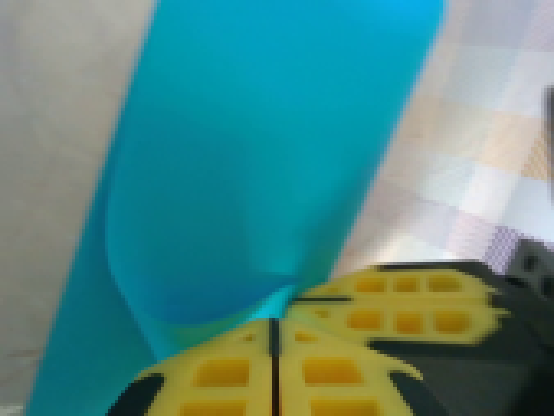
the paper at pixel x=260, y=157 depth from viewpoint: 8.2 cm
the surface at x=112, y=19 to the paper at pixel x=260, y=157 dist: 4.2 cm
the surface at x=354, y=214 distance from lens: 13.1 cm
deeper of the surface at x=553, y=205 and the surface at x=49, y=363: The surface at x=553, y=205
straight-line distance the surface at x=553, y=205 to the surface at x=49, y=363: 63.8 cm
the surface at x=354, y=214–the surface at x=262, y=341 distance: 7.1 cm
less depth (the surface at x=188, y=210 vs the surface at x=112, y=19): The surface at x=112, y=19
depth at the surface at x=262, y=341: 7.6 cm
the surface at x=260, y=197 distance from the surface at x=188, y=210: 2.2 cm
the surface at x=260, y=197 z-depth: 8.8 cm
